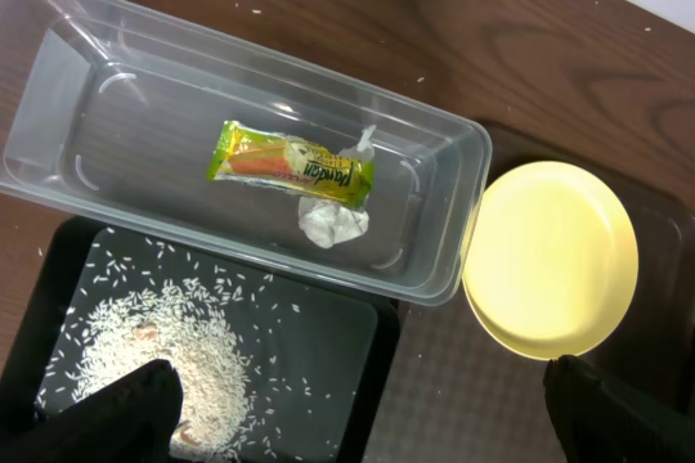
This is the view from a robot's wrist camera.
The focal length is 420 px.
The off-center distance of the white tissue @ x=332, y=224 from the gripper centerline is 2.2 centimetres to the left.
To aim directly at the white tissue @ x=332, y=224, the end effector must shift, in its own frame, down.
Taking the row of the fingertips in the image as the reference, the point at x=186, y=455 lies below it.
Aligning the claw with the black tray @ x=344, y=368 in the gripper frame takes 1.3 centimetres to the left and 20.1 centimetres down.
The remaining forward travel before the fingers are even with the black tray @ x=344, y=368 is 21.1 centimetres.
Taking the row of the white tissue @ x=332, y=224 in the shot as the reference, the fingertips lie below it.
